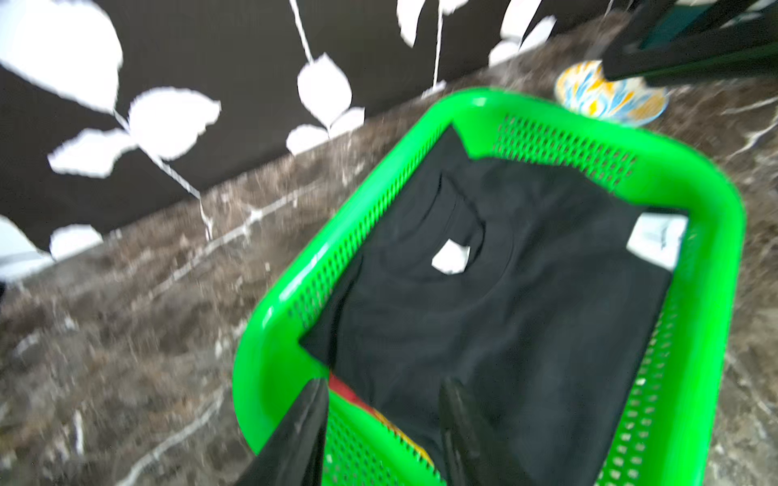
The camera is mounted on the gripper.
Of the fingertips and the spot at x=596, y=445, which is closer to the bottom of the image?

the spot at x=596, y=445

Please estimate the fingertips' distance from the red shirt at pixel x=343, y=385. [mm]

165

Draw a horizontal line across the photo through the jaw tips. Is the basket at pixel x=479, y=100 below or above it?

above

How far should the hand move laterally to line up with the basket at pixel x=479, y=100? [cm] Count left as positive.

-10.1

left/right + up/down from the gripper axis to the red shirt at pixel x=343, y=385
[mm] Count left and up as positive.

35, -129

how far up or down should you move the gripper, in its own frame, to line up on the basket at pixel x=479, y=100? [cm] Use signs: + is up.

7.8

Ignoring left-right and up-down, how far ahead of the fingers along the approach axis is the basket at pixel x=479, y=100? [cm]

25.2

